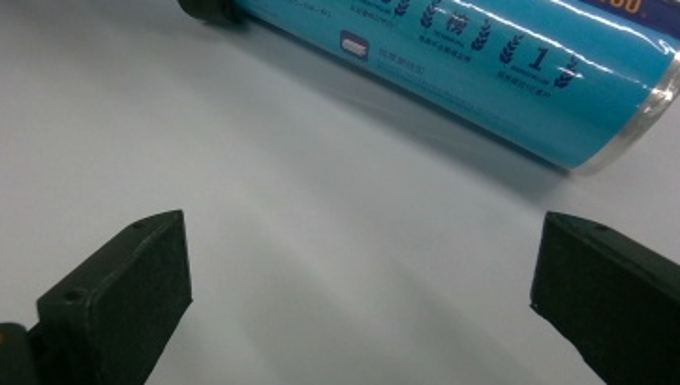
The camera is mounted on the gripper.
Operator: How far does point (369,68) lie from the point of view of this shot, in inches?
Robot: Approximately 6.4 in.
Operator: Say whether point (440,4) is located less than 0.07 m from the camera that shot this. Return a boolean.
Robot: False
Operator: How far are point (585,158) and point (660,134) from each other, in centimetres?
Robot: About 7.8 cm apart.
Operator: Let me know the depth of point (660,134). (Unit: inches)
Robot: Approximately 7.3 in.
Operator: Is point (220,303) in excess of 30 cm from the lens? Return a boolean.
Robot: False
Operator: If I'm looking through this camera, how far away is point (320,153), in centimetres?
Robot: Close to 15.7 cm.
